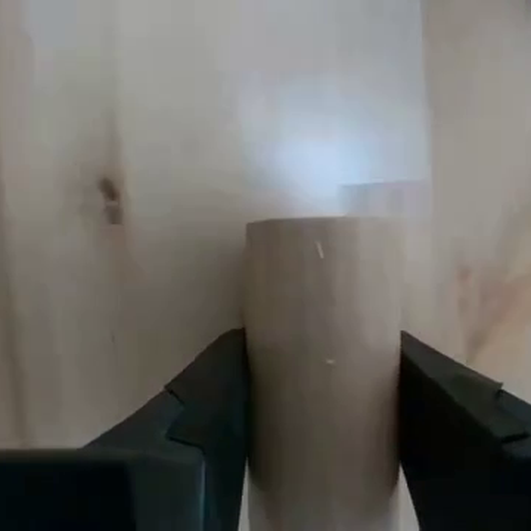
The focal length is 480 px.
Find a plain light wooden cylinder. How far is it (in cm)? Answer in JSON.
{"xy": [322, 260], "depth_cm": 8.2}
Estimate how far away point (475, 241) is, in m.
0.11
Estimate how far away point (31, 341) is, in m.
0.11
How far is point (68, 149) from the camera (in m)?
0.11
